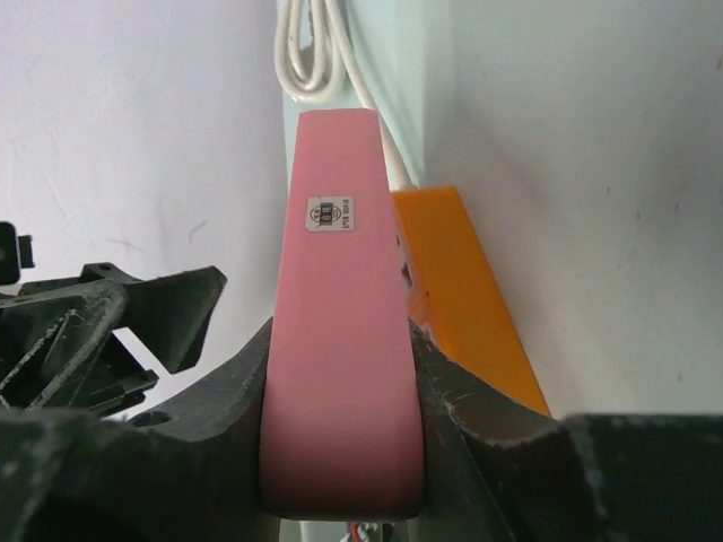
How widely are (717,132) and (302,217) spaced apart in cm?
10.0

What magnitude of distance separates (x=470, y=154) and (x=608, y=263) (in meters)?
0.084

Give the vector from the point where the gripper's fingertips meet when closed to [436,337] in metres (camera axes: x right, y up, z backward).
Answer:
(0.034, -0.007, -0.035)

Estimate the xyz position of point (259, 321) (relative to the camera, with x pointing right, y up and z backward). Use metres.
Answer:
(-0.152, -0.075, -0.716)

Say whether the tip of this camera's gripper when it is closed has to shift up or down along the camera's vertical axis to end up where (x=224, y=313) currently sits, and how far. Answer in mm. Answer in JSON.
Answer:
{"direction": "down", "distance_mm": 43}

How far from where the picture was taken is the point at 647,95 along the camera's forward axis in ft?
0.414

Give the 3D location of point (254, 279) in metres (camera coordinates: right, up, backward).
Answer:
(-0.155, -0.012, -0.698)

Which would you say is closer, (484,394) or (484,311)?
(484,394)

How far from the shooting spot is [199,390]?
8.9cm

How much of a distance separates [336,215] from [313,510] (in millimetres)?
75

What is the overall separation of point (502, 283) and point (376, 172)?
0.248ft

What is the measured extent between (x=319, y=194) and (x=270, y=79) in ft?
1.841

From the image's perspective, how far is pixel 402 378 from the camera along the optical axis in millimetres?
98

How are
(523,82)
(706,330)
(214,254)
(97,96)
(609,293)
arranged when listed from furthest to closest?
(214,254) > (97,96) > (523,82) > (609,293) > (706,330)

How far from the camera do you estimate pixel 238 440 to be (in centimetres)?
7.8

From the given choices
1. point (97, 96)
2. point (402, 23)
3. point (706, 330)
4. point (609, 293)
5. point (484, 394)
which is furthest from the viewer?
point (97, 96)

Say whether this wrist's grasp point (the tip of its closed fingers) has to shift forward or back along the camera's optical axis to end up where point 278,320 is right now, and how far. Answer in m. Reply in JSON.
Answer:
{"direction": "back", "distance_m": 0.043}

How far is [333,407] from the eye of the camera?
91mm

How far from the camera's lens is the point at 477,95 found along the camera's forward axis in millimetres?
199

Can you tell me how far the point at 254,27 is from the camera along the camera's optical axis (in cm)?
62.0

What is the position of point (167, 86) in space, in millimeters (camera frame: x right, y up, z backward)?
(-245, 233, -602)

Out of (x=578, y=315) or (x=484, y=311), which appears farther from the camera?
(x=484, y=311)

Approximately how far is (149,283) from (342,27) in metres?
0.206

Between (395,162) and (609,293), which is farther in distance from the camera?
(395,162)

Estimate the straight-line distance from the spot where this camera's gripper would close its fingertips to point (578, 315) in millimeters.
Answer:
77

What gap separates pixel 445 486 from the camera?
8.1cm

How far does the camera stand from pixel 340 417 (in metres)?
0.090
